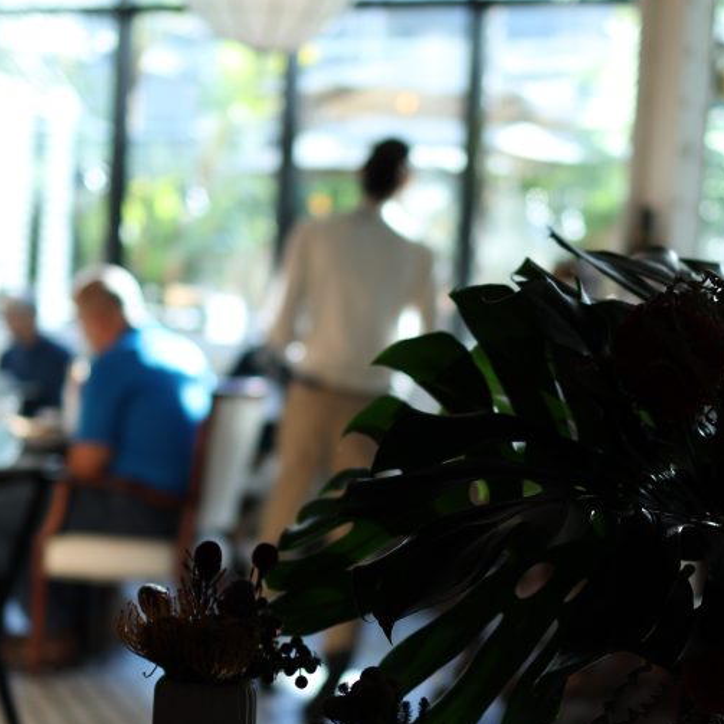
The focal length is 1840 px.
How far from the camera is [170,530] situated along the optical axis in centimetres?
554

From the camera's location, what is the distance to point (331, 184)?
993 centimetres

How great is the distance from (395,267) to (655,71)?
1235 millimetres

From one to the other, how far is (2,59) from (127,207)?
4.28 ft

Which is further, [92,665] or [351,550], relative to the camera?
[92,665]

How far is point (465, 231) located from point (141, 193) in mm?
2046

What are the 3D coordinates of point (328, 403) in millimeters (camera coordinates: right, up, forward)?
(-101, -128, 5610)

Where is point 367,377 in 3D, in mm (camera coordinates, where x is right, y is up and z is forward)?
(18, -49, 5607)

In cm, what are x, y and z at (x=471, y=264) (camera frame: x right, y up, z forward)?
(56, 50, 945)

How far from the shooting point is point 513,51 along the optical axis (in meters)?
9.39

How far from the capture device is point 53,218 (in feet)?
35.1

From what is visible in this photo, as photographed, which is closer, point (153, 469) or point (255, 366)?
point (153, 469)

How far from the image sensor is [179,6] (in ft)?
33.9

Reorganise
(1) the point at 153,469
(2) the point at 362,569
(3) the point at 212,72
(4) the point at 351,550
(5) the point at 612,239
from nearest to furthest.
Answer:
(2) the point at 362,569 → (4) the point at 351,550 → (1) the point at 153,469 → (5) the point at 612,239 → (3) the point at 212,72

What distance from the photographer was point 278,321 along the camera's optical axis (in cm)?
571

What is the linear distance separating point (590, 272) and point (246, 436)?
159cm

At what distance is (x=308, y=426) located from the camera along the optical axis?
562 cm

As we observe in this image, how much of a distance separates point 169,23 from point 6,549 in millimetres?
5094

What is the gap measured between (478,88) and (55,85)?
2690 mm

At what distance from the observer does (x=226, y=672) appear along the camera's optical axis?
1.49 meters

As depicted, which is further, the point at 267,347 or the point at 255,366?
the point at 255,366

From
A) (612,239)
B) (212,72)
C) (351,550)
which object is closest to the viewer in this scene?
(351,550)

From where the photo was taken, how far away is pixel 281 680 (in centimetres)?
559
